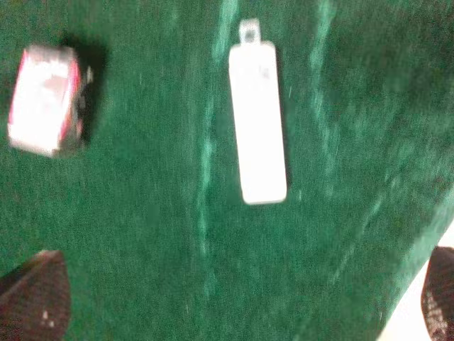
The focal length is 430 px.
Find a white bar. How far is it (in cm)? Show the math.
Position in the image: (259, 122)
Edges: (248, 19), (264, 203)
Size in the image = sqrt((264 - 248)^2 + (203 - 19)^2) = 185 px
Actual size: about 15.0 cm
Depth = focal length * actual size / size in the image = 430 * 15.0 / 185 = 34.9 cm
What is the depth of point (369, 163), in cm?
35.9
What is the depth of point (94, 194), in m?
0.374
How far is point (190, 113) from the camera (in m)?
0.359
